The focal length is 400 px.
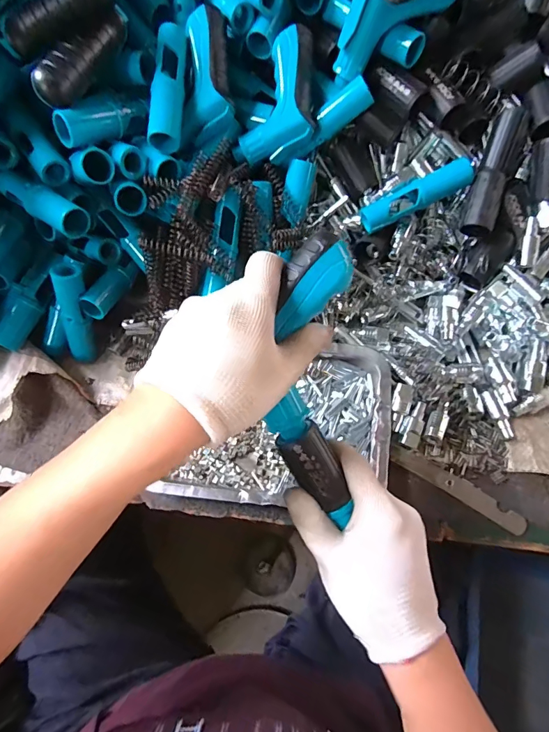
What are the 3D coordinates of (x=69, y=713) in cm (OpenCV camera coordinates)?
(-22.8, 38.7, 44.5)

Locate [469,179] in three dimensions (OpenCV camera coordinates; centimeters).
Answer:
(20.8, -19.8, 42.5)

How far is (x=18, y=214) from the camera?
409mm

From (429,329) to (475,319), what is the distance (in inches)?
1.91

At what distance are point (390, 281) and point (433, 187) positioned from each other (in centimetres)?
10.6

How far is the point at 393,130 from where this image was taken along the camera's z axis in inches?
17.06

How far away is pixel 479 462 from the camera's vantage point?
1.369 ft

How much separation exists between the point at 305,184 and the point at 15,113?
0.296 meters

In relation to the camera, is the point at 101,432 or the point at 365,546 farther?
the point at 365,546

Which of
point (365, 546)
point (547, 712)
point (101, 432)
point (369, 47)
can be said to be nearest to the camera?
point (101, 432)

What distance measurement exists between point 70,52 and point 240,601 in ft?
3.148

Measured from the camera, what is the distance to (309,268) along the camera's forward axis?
265mm

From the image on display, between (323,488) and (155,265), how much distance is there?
287 millimetres

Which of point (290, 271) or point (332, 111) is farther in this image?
point (332, 111)

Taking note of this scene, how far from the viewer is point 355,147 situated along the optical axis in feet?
1.649

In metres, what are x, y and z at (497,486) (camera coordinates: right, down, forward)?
(0.227, 0.123, 0.407)

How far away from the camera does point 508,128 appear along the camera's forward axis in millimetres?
418

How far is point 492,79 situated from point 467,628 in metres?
0.629

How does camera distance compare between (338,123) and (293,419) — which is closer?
(293,419)

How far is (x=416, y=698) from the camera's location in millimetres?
250

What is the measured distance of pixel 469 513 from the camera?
0.397 m

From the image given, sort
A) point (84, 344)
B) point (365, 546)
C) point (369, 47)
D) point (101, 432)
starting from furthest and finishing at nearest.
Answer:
point (84, 344) > point (369, 47) > point (365, 546) > point (101, 432)

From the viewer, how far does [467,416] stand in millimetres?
431
